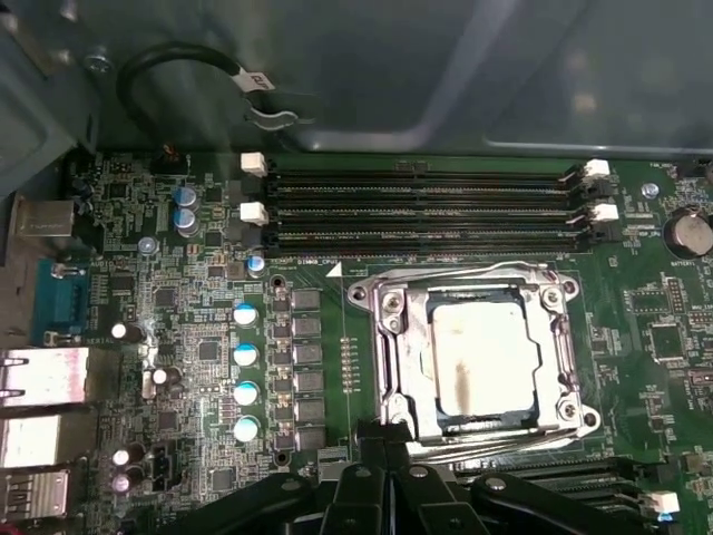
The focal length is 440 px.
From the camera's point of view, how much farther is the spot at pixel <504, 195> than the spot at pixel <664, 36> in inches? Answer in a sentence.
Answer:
The spot at pixel <504, 195> is farther from the camera than the spot at pixel <664, 36> by 2.4 inches.
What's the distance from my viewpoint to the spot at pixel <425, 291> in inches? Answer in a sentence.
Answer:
Relative to the camera, the spot at pixel <425, 291> sits at a depth of 7.1 inches.
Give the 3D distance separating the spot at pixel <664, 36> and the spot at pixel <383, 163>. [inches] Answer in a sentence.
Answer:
Taking depth into account, the spot at pixel <664, 36> and the spot at pixel <383, 163> are 4.2 inches apart.
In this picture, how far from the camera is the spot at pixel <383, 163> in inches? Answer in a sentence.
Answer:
From where the picture was taken, the spot at pixel <383, 163> is about 7.8 inches away.
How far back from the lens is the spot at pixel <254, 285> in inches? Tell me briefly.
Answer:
The depth of the spot at pixel <254, 285> is 7.0 inches.
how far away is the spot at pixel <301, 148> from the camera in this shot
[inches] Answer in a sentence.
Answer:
In this image, the depth of the spot at pixel <301, 148> is roughly 7.6 inches.
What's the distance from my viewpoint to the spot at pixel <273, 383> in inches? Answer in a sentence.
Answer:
The range from the camera to the spot at pixel <273, 383> is 6.7 inches.
